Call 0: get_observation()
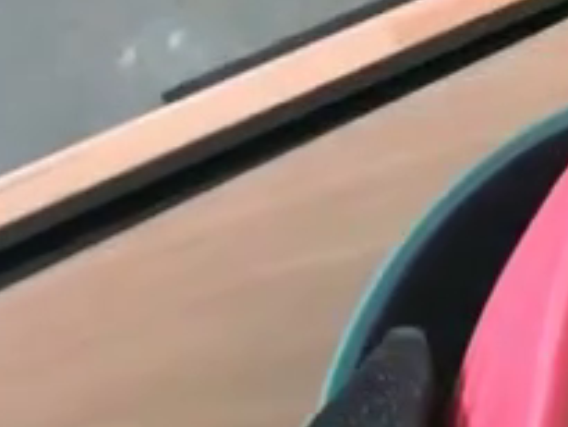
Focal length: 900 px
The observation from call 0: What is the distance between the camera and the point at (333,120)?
254 mm.
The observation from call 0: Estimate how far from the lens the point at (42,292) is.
205 mm.
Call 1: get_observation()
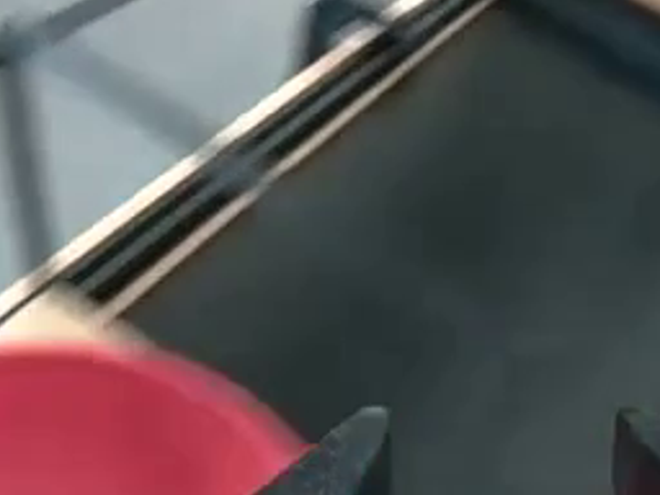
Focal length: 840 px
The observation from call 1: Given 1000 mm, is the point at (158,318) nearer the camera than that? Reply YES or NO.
YES.
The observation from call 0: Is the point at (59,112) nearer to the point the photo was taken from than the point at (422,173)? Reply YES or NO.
NO.
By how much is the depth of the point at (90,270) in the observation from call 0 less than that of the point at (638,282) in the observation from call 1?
275 mm.
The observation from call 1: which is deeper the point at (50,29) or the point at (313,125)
The point at (50,29).
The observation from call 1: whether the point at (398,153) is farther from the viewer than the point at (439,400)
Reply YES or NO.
YES.
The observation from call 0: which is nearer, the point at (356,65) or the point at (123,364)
The point at (123,364).
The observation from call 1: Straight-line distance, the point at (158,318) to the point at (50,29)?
1640 mm.
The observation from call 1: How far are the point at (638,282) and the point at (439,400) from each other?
155 mm.
